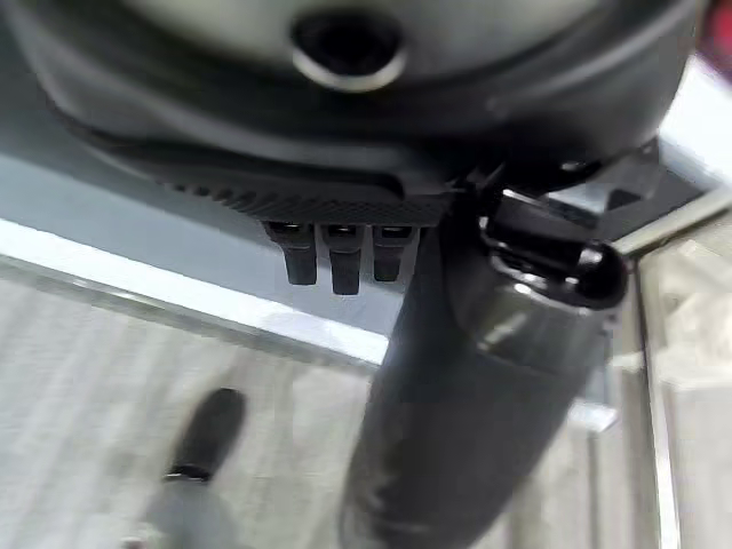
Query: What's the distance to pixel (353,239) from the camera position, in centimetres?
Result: 11.8 cm
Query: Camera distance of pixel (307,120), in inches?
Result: 2.0 in
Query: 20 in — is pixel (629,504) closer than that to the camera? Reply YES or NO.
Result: NO
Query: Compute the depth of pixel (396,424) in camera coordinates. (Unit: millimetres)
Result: 82 mm
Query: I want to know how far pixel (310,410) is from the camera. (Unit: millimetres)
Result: 560 mm
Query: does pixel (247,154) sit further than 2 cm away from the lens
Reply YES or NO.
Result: YES
